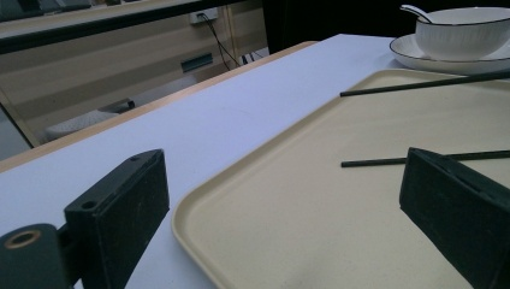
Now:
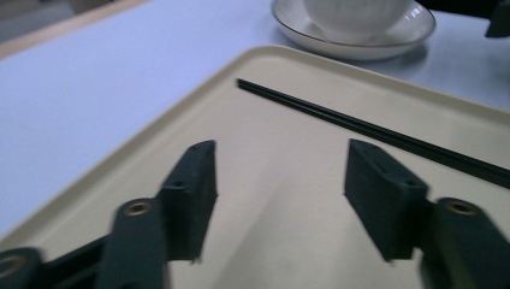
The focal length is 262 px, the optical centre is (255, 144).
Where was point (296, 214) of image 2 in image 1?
[436, 147]
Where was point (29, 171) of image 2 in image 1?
[255, 130]
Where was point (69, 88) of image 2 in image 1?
[259, 97]
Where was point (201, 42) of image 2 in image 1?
[336, 74]
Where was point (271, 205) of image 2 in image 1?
[417, 143]
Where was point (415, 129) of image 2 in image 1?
out of view
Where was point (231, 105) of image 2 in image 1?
[372, 101]
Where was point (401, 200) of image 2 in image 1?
on the gripper
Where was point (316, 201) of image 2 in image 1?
[450, 142]
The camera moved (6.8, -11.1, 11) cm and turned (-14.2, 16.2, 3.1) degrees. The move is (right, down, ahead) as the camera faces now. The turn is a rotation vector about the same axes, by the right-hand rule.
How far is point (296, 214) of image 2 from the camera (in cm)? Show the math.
Same point in image 1: (436, 147)
Lens distortion: small
Without the rotation = (436, 147) rotated by (14.2, -16.2, -3.1) degrees = (344, 78)
Shift in y = 78 - 214 = -136 px
Pixels from centre = 78 - 144 = -66 px
Depth = (focal length * move down - pixels from centre * move ahead) / shift = (262 * (-11.1) - (-66) * 11) / (-136) = (-2908.2 - (-726)) / (-136) = -2182.2 / (-136) = 16.0 cm
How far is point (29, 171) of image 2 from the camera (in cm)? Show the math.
Same point in image 1: (255, 130)
Lens distortion: small
Without the rotation = (255, 130) rotated by (14.2, -16.2, -3.1) degrees = (174, 62)
Shift in x = 174 - 29 = 145 px
Pixels from centre = 174 - 255 = -81 px
Depth = (focal length * move right - pixels from centre * move ahead) / shift = (262 * 6.8 - (-81) * 11) / 145 = (1781.6 - (-891)) / 145 = 2672.6 / 145 = 18.4 cm
